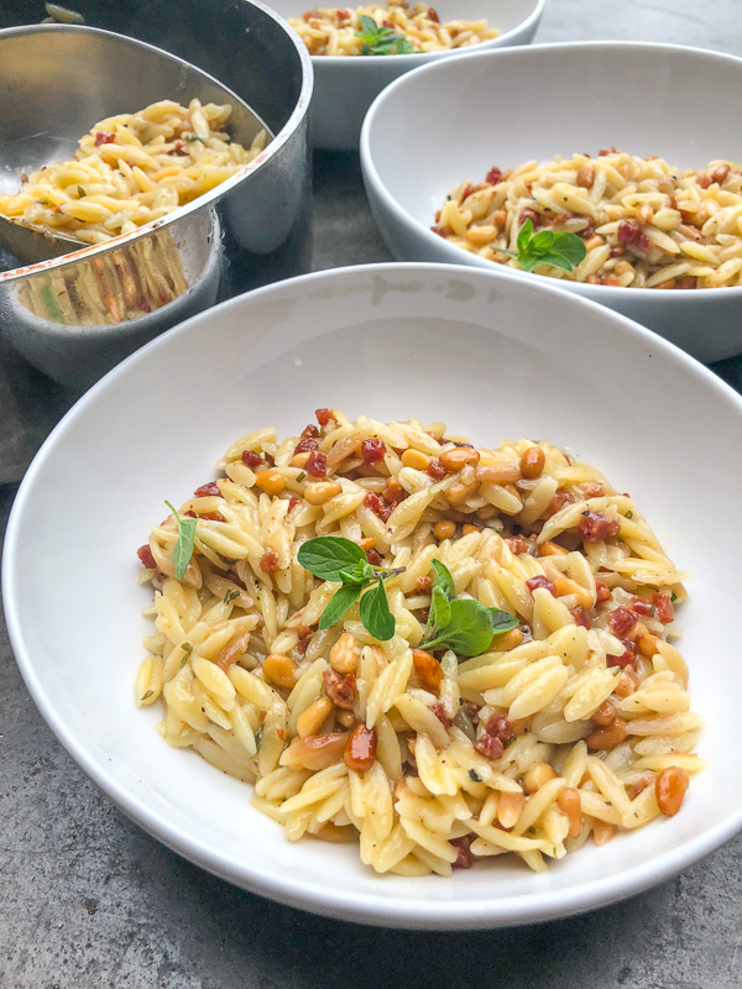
Estimate how far from the lens the green mint leaf at pixel [183, 543] is.
12.5 in.

The herb garnish at pixel [353, 582] or the surface at [186, 288]: which one is nearer the camera?
The herb garnish at pixel [353, 582].

How far from the camera would you say the orzo pasta at pixel [403, 701] is?
11.2 in.

